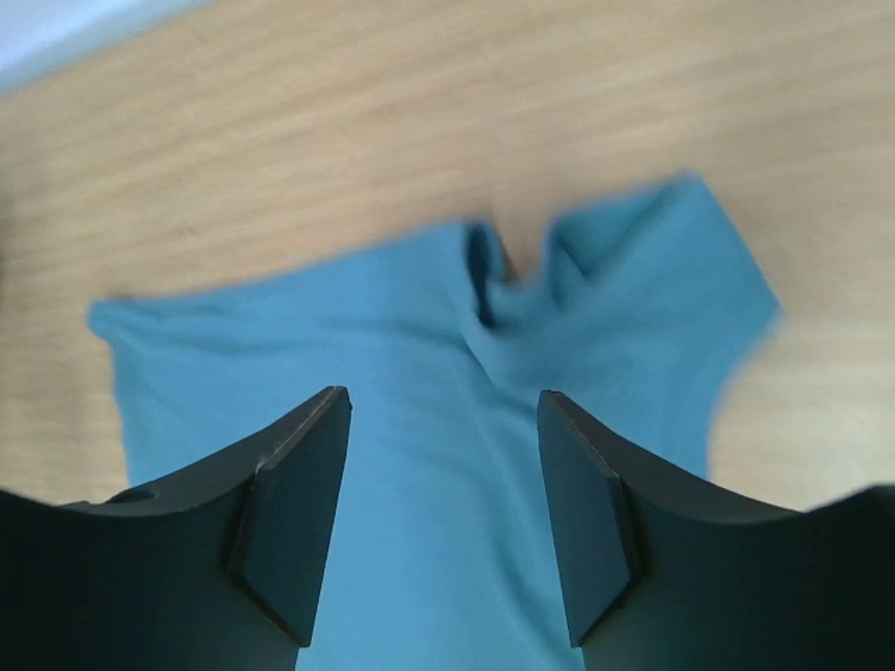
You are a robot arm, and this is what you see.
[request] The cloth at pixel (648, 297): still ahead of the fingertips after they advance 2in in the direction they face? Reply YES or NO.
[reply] YES.
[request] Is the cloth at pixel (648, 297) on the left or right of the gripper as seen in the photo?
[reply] Right, no doubt.
